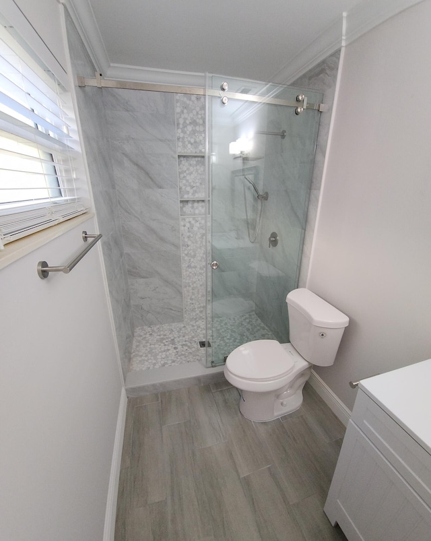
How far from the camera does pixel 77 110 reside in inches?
43.4

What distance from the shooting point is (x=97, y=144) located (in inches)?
58.3

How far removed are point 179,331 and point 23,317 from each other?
6.40ft

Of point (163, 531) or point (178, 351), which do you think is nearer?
point (163, 531)

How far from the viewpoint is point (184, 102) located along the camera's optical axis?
193cm

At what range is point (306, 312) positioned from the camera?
145 cm

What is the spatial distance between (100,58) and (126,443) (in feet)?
8.21

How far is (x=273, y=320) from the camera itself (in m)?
2.10

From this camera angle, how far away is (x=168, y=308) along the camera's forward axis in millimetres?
2521

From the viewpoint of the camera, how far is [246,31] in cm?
133

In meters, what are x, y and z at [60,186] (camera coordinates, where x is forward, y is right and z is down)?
(1.01, -0.69, -0.37)

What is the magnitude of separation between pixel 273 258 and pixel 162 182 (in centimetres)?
122

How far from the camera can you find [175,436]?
1.45 metres

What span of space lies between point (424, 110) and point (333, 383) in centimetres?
164

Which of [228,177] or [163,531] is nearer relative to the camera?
[163,531]

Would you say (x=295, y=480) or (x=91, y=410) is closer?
(x=91, y=410)

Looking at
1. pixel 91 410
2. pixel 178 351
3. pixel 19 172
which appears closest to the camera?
pixel 19 172

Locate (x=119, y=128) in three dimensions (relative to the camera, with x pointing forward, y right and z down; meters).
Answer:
(1.90, -0.80, -1.19)

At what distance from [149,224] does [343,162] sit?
1.65 metres

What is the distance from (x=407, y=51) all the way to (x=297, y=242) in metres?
1.14

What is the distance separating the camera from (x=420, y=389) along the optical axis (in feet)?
2.64

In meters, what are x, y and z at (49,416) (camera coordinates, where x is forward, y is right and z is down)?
(0.62, -0.46, 0.40)

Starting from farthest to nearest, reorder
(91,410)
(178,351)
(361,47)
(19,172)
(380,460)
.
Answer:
(178,351)
(361,47)
(91,410)
(380,460)
(19,172)
